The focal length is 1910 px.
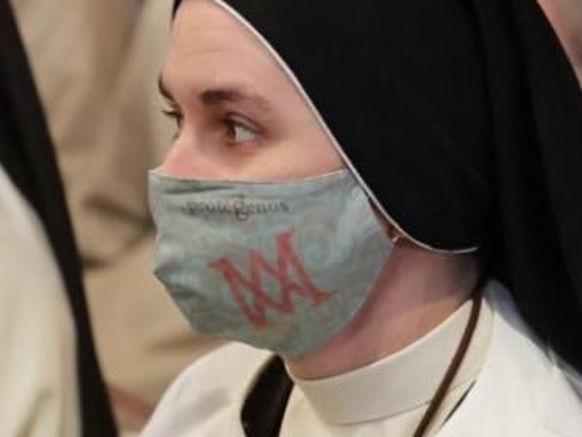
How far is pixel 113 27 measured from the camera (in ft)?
17.0

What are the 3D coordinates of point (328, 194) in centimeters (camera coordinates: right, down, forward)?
(4, -3, 203)

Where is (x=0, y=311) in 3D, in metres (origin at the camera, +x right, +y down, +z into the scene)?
(-0.43, 0.14, 2.84)

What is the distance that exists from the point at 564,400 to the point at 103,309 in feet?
8.74

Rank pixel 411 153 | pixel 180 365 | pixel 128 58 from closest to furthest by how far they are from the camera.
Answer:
pixel 411 153, pixel 180 365, pixel 128 58

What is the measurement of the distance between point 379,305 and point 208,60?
0.33 meters

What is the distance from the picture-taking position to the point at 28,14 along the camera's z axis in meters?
5.18

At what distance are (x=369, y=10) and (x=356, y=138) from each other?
0.13 meters

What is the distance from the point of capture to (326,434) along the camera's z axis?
7.26ft

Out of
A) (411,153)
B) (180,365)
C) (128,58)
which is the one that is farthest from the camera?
(128,58)

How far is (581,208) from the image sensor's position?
6.57 ft

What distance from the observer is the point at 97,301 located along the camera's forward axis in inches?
184

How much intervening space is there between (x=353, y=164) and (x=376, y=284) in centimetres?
16

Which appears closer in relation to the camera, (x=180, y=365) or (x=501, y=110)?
(x=501, y=110)

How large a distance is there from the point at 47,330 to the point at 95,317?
1.75 meters

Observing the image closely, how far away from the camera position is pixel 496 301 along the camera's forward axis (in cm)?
214

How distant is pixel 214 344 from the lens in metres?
4.35

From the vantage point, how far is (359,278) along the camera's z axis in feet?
6.78

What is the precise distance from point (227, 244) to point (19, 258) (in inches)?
34.8

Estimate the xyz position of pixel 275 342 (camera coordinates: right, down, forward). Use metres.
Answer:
(-0.02, 0.14, 2.12)

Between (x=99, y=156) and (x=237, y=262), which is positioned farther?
(x=99, y=156)

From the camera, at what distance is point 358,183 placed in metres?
2.02
